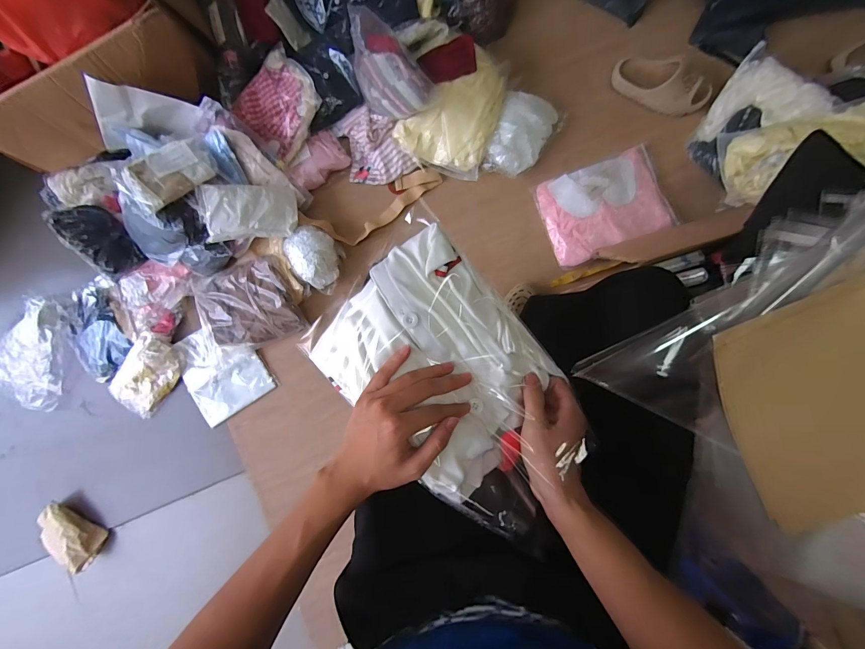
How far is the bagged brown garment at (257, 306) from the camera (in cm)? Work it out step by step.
Endpoints: (200, 320), (290, 290)
True size ≈ 25.6 cm
Size in the image = √((290 − 200)² + (320 − 290)²) = 95 px
Focal length ≈ 370 px
Depth = focal length × true size / size in the image = 370 × 25.6 / 95 = 99.7 cm
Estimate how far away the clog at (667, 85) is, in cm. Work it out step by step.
Endpoints: (611, 84), (712, 84)
True size ≈ 26.2 cm
Size in the image = 712 − 611 = 101 px
Depth = focal length × true size / size in the image = 370 × 26.2 / 101 = 96.0 cm
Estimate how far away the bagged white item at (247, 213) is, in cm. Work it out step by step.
Endpoints: (199, 213), (298, 213)
True size ≈ 25.8 cm
Size in the image = 298 − 199 = 99 px
Depth = focal length × true size / size in the image = 370 × 25.8 / 99 = 96.4 cm
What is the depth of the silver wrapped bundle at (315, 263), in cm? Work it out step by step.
Endpoints: (311, 225), (311, 287)
True size ≈ 16.8 cm
Size in the image = 287 − 225 = 62 px
Depth = focal length × true size / size in the image = 370 × 16.8 / 62 = 100.3 cm
